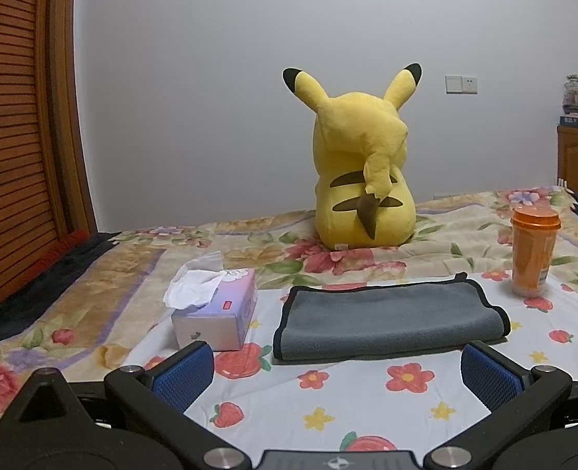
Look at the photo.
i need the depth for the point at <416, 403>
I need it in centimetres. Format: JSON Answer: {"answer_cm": 35.1}
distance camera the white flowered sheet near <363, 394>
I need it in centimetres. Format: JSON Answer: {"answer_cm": 38.0}
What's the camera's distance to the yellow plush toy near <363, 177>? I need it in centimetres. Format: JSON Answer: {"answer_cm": 83.3}
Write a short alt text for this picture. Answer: A gripper faces a folded grey cloth, a tissue box, an orange jar and a Pikachu plush on flowery fabric.
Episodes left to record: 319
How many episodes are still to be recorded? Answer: 319 episodes
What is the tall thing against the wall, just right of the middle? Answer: A Pikachu plush, seen from behind
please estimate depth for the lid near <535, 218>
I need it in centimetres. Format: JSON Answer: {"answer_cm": 48.3}
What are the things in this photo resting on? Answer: Fabric with a floral pattern
